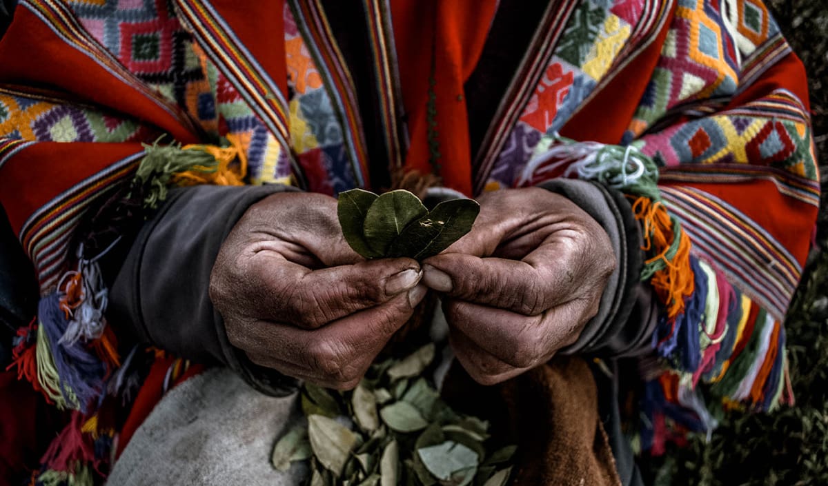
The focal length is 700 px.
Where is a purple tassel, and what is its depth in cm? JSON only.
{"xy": [71, 358], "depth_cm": 38.9}
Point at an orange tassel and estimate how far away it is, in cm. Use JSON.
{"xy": [659, 246], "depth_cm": 38.4}
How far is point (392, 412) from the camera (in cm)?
40.7
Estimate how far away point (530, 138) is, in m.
0.442
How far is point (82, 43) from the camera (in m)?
0.396
